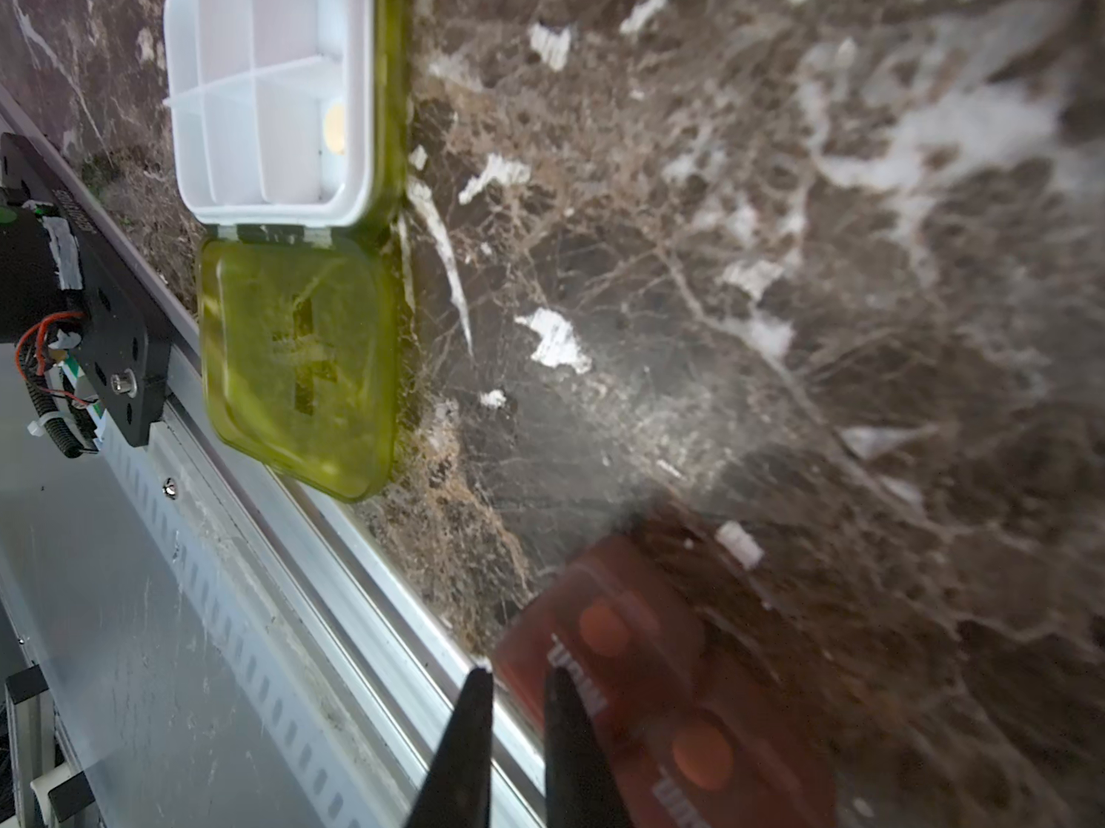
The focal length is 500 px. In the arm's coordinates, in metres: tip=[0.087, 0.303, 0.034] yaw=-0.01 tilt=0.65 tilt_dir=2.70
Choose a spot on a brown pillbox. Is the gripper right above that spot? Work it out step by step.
Brown pillbox: pixel (655, 698)
Spot straight below the gripper: (530, 682)
Gap right in the picture ≈ 0.024 m
Gap up in the picture ≈ 0.005 m (measured in the arm's xy plane; from this camera angle, the point appears below the landing spot)
Picture right, in the arm's axes = (cos(yaw), sin(yaw)) = (cos(-0.01), sin(-0.01)) = (1.000, -0.010)
Picture up, in the arm's axes = (-sin(yaw), cos(yaw)) = (0.010, 1.000)
Move = gap right · picture right + gap up · picture up = 0.024 · (1.000, -0.010) + 0.005 · (0.010, 1.000) = (0.024, 0.005) m
New position = tip + move = (0.087, 0.303) + (0.024, 0.005) = (0.111, 0.308) m
Distance to move = √(0.024² + 0.005²) = 0.025 m
Lined up (within 0.02 m)? 0.025 ≥ 0.02, so no
